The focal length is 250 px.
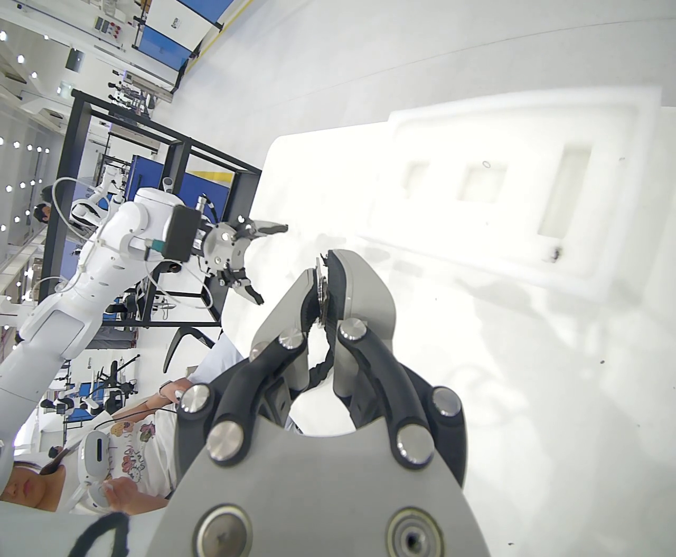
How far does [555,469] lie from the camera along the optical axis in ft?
0.739

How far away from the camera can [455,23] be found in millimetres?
1020

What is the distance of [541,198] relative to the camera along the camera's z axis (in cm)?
24.6

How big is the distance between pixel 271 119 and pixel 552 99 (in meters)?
2.183

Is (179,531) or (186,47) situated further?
(186,47)

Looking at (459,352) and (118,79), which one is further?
(118,79)

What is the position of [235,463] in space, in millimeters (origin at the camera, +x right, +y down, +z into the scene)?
(-20, 42, 52)

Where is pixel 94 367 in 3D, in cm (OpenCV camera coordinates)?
(-396.6, 170.0, 403.5)

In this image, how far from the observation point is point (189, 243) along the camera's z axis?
30.5 cm

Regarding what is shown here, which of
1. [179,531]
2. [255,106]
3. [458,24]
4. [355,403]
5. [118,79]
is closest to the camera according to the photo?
[179,531]

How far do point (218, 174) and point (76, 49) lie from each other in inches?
168.90

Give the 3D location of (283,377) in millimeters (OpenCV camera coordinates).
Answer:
(-14, 34, 78)

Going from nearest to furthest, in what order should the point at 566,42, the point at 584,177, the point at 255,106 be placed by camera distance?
the point at 584,177 → the point at 566,42 → the point at 255,106

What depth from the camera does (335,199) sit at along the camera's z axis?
50.7 cm

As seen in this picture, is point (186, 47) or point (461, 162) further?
point (186, 47)

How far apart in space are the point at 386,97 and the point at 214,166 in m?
2.161

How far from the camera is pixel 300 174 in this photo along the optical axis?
597 mm

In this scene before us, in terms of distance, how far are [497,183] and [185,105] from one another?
5.611m

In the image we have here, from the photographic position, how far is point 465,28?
988 millimetres

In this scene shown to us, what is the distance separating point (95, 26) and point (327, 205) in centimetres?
640.3

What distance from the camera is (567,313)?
0.789 feet

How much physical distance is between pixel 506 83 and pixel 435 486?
126.4 centimetres

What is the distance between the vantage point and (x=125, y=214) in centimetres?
39.3
